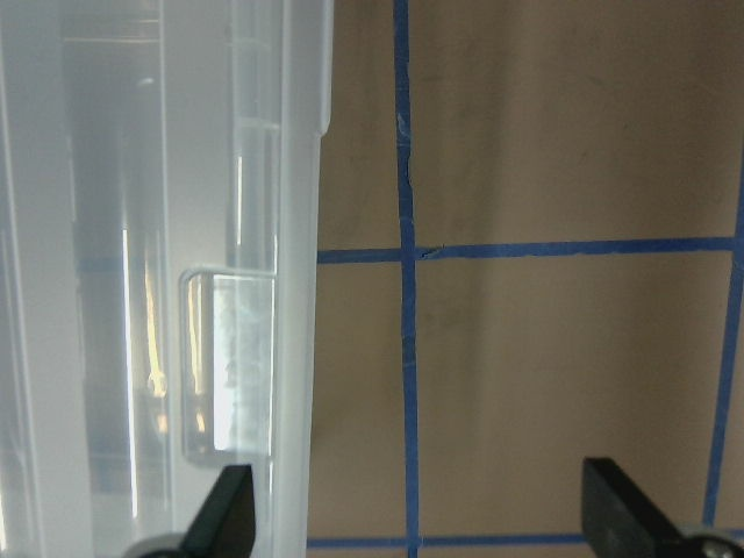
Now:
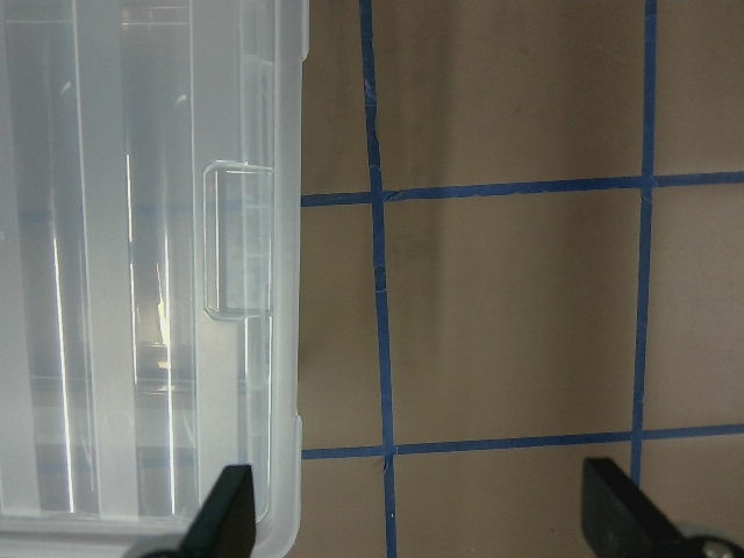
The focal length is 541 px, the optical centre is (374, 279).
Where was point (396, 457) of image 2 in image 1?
[421, 550]
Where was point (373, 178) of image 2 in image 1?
[404, 232]
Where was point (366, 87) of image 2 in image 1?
[399, 123]
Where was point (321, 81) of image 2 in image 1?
[344, 115]
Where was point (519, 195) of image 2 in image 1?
[581, 256]
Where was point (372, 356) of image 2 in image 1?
[397, 437]
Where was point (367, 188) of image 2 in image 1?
[397, 244]
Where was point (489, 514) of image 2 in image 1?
out of view
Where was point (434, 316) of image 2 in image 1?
[471, 395]
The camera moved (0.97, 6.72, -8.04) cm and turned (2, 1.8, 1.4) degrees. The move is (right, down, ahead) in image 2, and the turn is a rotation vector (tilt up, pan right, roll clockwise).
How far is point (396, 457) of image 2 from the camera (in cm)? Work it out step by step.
Match in image 1: (421, 550)
Lens distortion: small
With the camera's turn undone = (421, 550) rotated by (-2, -1.8, -1.4) degrees = (412, 572)
Parallax in y = 572 − 457 = 115 px
Pixels from centre = 572 − 279 = 293 px
Depth = (focal length × move down − pixels from centre × move ahead) / parallax = (541 × 6.72 − 293 × (-8.04)) / 115 = (3635.52 − (-2355.72)) / 115 = 5991.24 / 115 = 52.1 cm
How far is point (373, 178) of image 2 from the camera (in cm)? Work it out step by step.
Match in image 1: (404, 232)
Lens distortion: small
With the camera's turn undone = (404, 232) rotated by (-2, -1.8, -1.4) degrees = (386, 251)
Parallax in y = 251 − 178 = 73 px
Pixels from centre = 251 − 279 = -28 px
Depth = (focal length × move down − pixels from centre × move ahead) / parallax = (541 × 6.72 − (-28) × (-8.04)) / 73 = (3635.52 − 225.12) / 73 = 3410.4 / 73 = 46.7 cm
